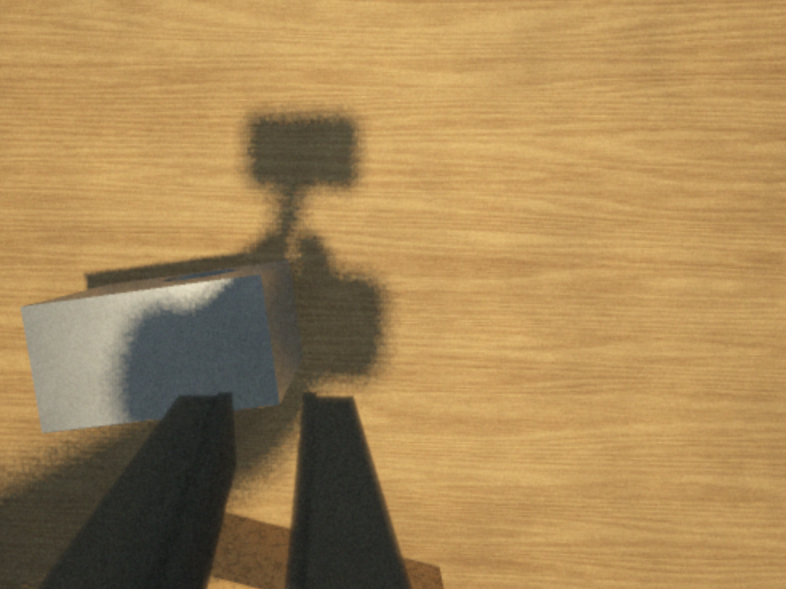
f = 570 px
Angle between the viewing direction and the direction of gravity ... 8 deg
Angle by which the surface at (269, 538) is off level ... 90 deg
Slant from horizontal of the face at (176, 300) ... 0 deg
